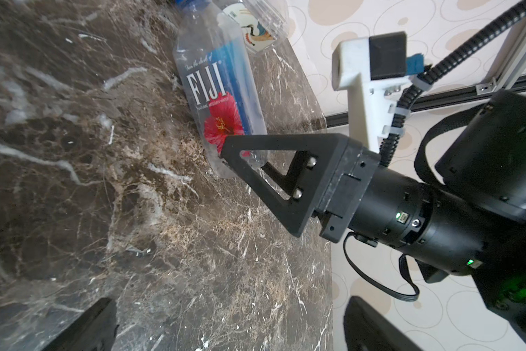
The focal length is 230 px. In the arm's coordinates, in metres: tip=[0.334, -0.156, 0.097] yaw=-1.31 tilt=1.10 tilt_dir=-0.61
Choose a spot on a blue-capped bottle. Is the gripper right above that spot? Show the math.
Blue-capped bottle: at (209, 52)
Spot straight below the gripper: (107, 280)
Gap right in the picture ≈ 0.050 m
Gap up in the picture ≈ 0.159 m
Picture right, in the arm's axes = (cos(yaw), sin(yaw)) = (cos(-1.31), sin(-1.31)) = (0.258, -0.966)
Picture up, in the arm's axes = (-sin(yaw), cos(yaw)) = (0.966, 0.258)
Move = gap right * picture right + gap up * picture up = 0.050 * (0.258, -0.966) + 0.159 * (0.966, 0.258) = (0.166, -0.007) m
Target = tip + move = (0.334, -0.156) + (0.166, -0.007) = (0.500, -0.163) m
Distance to move = sqrt(0.166^2 + (-0.007)^2) = 0.166 m
Lined up (within 0.02 m)? 0.166 >= 0.02, so no
